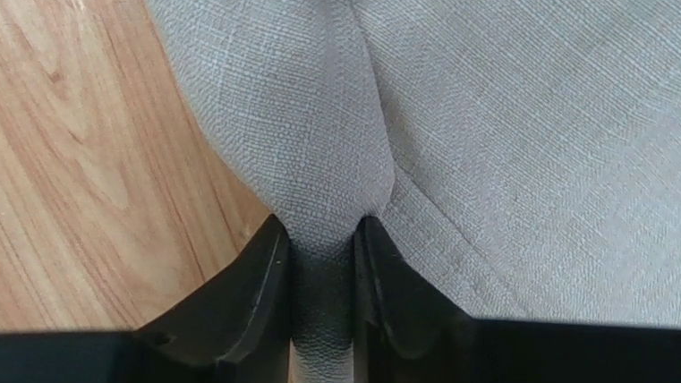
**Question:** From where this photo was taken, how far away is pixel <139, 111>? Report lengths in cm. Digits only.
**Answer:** 14.0

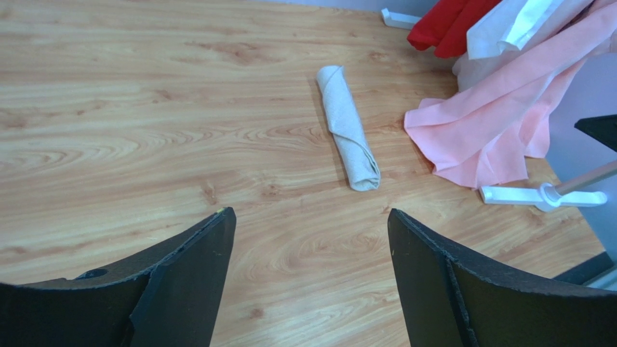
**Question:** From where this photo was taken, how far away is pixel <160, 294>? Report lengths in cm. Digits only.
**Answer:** 7.7

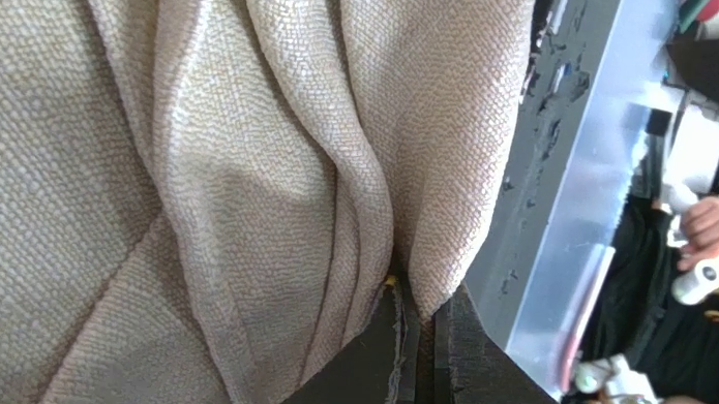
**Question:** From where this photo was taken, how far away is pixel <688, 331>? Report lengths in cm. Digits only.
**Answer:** 94.9

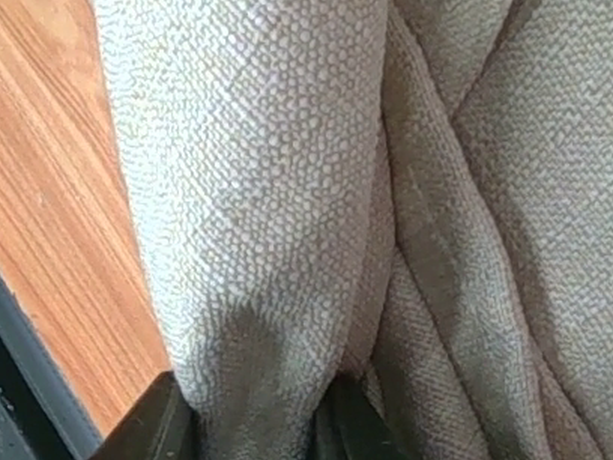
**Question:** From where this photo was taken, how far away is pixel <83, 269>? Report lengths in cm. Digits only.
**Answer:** 21.0

